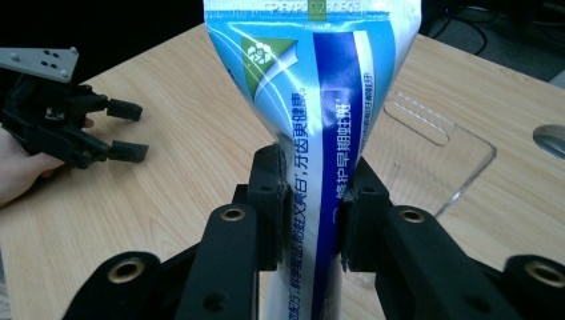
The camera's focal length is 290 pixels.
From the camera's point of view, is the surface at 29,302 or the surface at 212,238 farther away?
The surface at 29,302.

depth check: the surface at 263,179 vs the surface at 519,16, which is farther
The surface at 519,16.

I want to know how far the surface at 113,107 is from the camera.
About 372mm.

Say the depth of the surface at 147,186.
About 331mm.

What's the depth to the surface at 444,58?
About 403mm.

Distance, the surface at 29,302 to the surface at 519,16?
About 1773mm.

